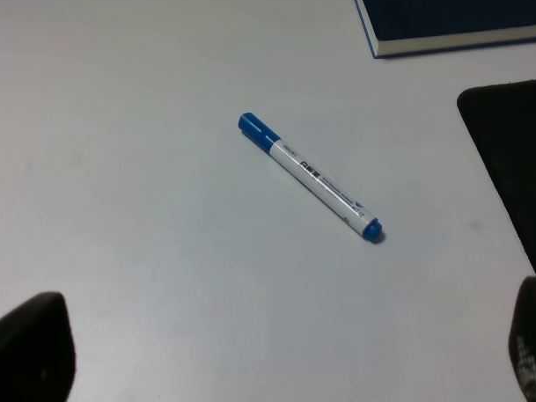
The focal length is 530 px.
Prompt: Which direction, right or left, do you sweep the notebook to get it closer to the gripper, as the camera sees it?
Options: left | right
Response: left

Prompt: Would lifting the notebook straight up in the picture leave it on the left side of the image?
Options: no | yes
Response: no

